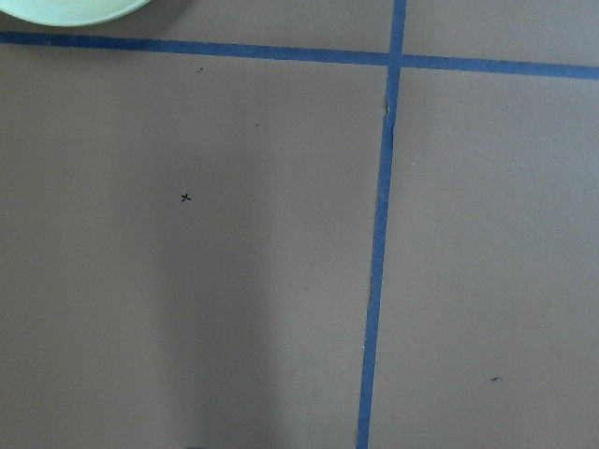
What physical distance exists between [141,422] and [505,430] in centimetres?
32.0

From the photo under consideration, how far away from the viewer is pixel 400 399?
1.233 ft

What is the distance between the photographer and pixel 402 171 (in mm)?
362

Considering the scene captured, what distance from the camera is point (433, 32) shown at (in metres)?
0.353

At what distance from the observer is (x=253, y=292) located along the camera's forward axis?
373 millimetres

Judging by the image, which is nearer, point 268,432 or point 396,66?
point 396,66

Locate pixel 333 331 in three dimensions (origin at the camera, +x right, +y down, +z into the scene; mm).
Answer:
(28, 94, 373)

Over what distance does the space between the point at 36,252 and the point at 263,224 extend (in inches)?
7.86

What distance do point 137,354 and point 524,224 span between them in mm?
350

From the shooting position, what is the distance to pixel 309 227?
0.367 metres

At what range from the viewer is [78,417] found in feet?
1.263

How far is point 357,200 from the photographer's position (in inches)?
14.35

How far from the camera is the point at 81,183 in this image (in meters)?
0.370

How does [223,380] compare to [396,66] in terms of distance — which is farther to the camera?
[223,380]

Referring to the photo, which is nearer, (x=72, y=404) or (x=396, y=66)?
(x=396, y=66)

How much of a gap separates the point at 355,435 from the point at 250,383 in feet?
0.338

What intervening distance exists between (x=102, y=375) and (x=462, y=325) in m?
0.317

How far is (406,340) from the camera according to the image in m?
0.372

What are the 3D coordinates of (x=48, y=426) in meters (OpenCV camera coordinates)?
(-0.226, 0.182, 0.386)

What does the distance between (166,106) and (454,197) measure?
0.253m

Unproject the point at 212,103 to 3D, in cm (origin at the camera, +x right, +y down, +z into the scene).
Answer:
(-7.3, -10.0, 36.1)
